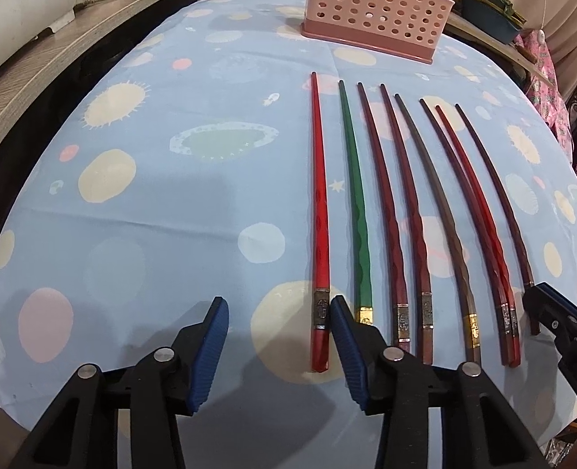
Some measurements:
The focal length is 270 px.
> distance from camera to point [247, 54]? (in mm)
Close to 238 mm.
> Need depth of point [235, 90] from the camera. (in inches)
8 in from the camera.
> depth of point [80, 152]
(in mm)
163 mm.
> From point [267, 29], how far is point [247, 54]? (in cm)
~9 cm
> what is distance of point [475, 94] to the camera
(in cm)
That's 26 cm.
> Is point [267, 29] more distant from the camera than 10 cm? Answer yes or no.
Yes.
